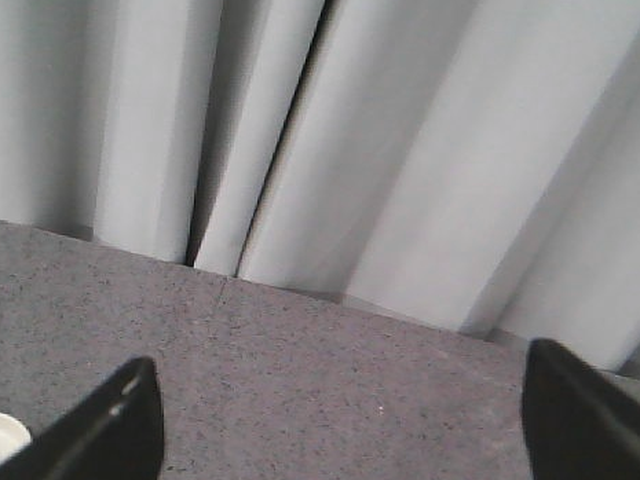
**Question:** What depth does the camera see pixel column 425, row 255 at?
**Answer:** approximately 0.676 m

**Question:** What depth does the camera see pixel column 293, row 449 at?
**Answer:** approximately 0.546 m

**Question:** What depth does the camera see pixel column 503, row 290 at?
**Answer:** approximately 0.684 m

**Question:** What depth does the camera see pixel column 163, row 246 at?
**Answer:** approximately 0.663 m

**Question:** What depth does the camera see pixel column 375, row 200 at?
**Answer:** approximately 0.662 m

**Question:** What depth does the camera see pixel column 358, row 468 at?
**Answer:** approximately 0.548 m

